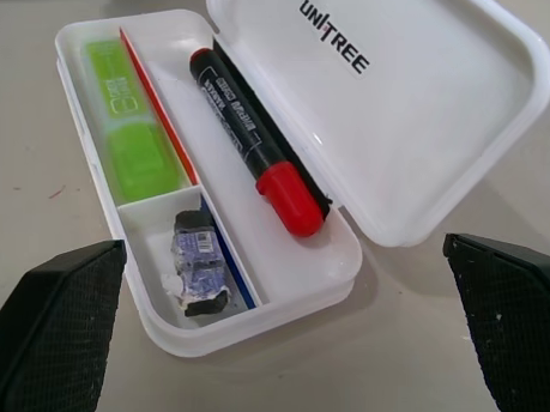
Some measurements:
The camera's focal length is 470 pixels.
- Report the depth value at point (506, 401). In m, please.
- 0.081 meters.
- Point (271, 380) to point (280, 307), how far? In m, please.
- 0.026 meters.
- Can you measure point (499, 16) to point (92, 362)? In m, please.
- 0.147 meters.
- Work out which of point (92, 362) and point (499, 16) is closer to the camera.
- Point (92, 362).
